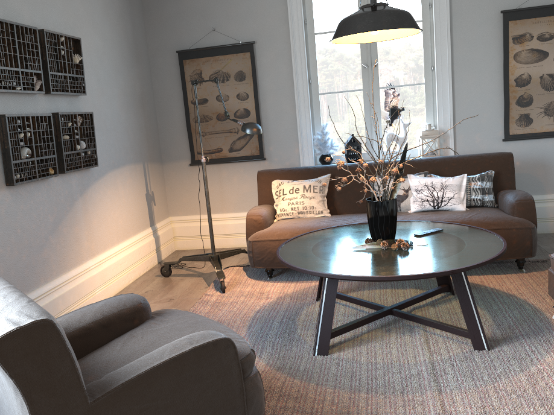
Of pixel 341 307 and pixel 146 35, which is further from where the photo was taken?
pixel 146 35

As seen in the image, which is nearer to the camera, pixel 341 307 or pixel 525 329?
pixel 525 329

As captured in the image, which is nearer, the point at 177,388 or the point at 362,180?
the point at 177,388

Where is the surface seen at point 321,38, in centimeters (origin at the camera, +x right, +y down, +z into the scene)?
(42, -160, 508)

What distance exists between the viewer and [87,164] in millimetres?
3951

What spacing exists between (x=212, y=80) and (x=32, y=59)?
1258mm

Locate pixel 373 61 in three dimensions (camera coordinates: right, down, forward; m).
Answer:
(0.90, -1.37, 5.04)

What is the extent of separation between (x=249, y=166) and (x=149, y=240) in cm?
122

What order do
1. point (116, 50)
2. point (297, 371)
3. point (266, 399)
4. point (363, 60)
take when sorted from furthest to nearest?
point (363, 60) → point (116, 50) → point (297, 371) → point (266, 399)

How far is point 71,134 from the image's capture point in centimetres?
373

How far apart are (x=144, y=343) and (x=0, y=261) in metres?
1.39

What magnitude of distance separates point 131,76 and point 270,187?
1650 millimetres

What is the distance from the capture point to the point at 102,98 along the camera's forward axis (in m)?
4.33

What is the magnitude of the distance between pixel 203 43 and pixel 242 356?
3.96 metres

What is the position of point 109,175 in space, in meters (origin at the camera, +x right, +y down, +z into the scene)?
(-1.38, -0.26, 4.37)

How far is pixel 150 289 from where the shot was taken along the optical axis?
14.2 feet

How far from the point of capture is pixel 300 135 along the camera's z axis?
17.1ft

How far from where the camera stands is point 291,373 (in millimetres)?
2682

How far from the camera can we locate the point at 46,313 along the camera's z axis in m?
1.53

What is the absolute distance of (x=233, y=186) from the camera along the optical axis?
544cm

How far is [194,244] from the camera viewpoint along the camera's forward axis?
558 cm

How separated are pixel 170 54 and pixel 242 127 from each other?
1.96 meters

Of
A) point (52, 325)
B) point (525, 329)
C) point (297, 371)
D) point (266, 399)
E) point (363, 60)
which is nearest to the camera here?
point (52, 325)
